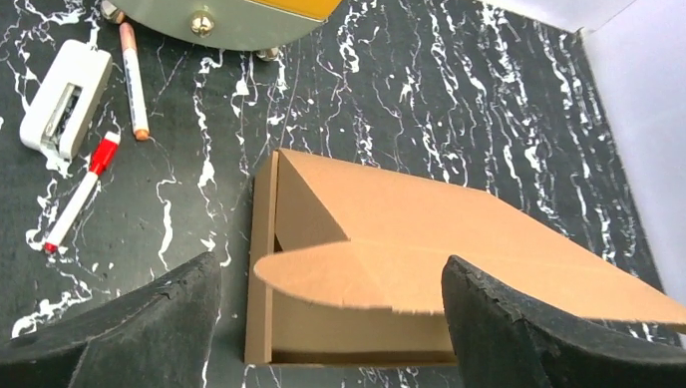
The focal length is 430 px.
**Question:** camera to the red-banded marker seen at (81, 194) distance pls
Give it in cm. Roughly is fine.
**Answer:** 35 centimeters.

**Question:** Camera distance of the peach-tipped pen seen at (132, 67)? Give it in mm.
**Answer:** 407 millimeters.

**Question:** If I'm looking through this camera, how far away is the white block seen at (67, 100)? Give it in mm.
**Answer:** 356 millimeters.

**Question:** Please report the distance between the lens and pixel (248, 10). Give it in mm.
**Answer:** 400 millimeters.

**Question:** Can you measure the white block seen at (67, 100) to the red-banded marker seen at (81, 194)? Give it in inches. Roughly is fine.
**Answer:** 3 inches.

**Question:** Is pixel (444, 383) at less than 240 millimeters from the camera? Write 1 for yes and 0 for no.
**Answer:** 0

